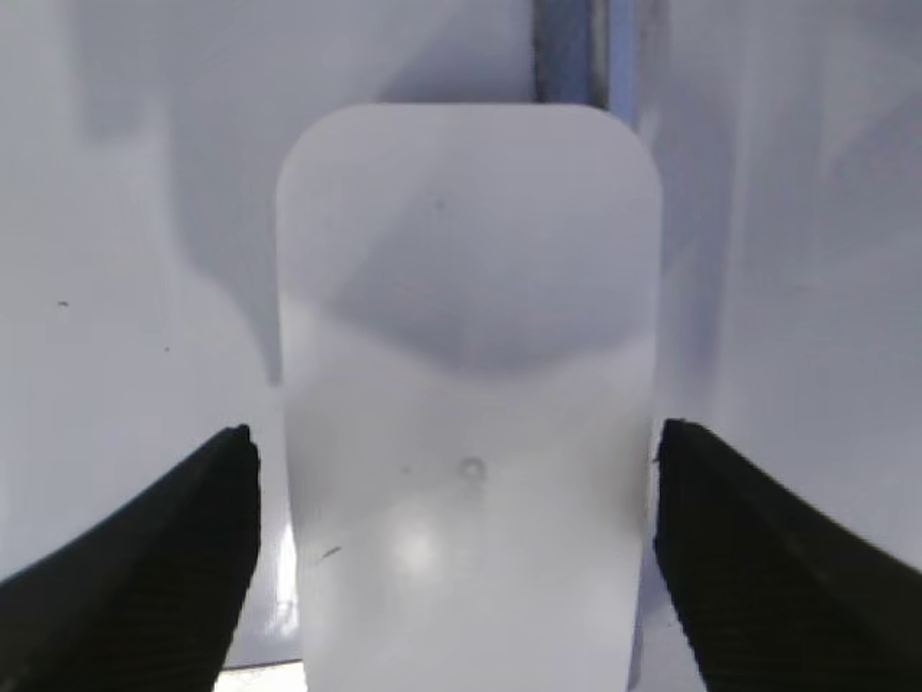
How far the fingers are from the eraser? about 0.7 in
